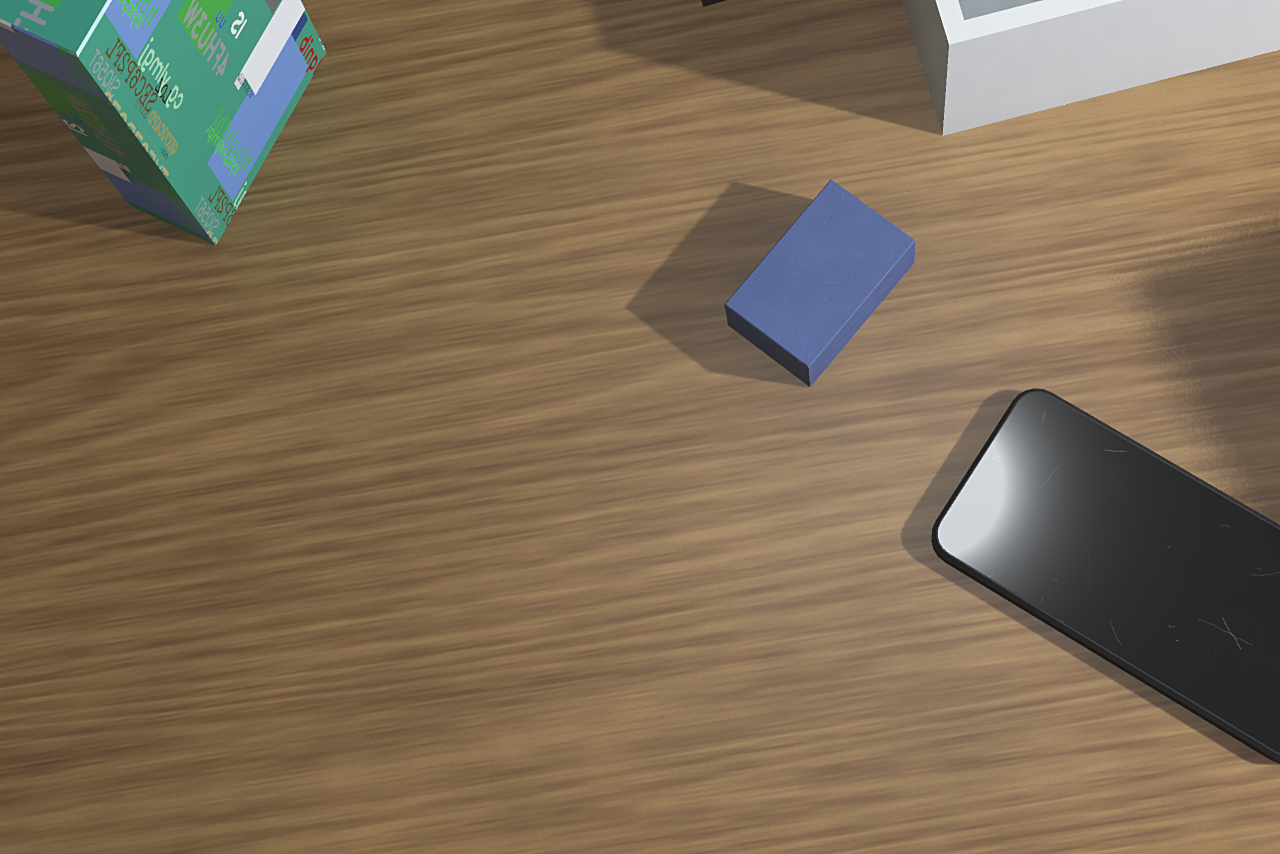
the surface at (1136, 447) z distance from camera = 81 cm
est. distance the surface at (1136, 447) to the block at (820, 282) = 12 cm
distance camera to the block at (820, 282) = 82 cm
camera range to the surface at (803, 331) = 82 cm
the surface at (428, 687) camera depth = 82 cm
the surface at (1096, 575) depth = 80 cm
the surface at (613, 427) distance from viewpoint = 84 cm
